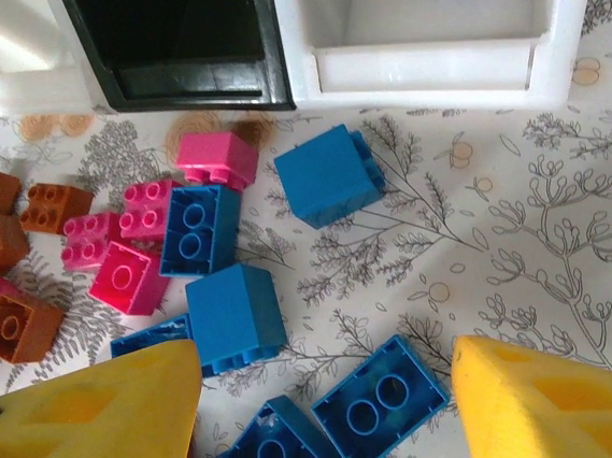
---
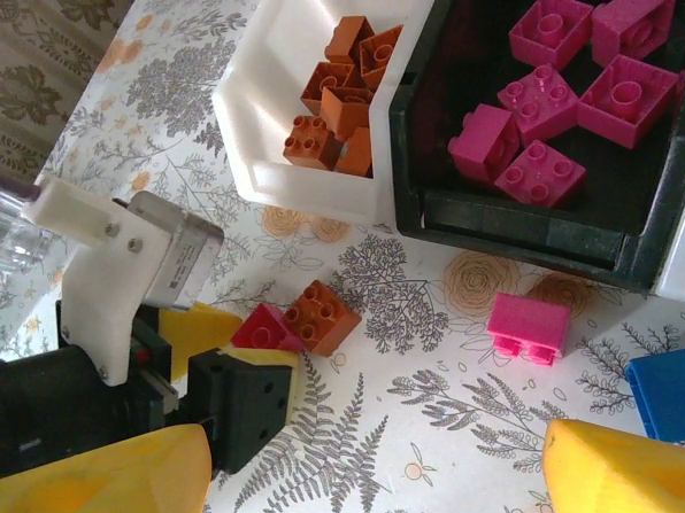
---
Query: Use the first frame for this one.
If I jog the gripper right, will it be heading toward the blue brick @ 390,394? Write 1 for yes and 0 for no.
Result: 1
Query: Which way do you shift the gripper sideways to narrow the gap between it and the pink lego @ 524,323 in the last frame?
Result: right
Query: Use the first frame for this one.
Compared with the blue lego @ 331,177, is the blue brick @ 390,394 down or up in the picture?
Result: down
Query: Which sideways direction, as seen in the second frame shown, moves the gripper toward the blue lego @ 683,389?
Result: right
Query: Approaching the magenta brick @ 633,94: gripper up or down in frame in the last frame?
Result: up
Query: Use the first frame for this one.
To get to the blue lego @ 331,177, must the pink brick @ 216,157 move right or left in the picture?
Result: right
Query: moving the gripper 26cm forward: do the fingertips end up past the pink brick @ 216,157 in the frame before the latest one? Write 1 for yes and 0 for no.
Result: 1
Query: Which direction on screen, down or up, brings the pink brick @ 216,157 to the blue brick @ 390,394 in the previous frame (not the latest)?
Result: down
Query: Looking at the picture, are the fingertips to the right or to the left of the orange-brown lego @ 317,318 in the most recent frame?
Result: right
